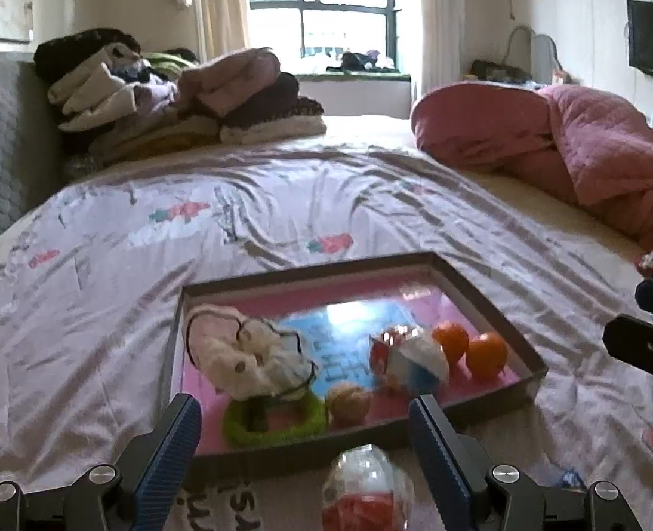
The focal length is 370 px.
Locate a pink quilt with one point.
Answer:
[612,162]

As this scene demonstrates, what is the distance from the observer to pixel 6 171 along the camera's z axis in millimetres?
725

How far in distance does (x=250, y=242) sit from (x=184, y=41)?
2502mm

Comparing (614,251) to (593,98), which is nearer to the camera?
(614,251)

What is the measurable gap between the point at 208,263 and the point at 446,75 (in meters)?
2.954

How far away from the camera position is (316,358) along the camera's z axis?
0.320m

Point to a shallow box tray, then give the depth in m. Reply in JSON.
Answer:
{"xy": [454, 303], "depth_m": 0.386}

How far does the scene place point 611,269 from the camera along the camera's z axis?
46.7 centimetres

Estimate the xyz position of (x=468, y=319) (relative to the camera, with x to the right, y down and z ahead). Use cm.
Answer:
(14.8, 5.3, 36.1)

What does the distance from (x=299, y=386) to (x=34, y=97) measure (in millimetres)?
1380

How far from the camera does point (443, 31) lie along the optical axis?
8.210ft

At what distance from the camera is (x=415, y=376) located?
25.3 cm

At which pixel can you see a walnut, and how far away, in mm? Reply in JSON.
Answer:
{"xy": [349, 402], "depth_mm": 241}

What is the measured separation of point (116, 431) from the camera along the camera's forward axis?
0.242 m

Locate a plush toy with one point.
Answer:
(249,353)

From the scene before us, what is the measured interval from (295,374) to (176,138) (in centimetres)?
116.6

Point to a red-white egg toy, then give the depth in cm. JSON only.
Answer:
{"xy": [406, 356], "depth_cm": 25.5}

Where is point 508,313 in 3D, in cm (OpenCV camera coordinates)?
(20.3, 4.9, 37.3)

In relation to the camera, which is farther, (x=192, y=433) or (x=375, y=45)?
(x=375, y=45)

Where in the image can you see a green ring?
(278, 421)

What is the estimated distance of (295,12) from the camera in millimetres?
2887

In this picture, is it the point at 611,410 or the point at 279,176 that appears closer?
the point at 611,410

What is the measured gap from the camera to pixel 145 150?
113.9 centimetres
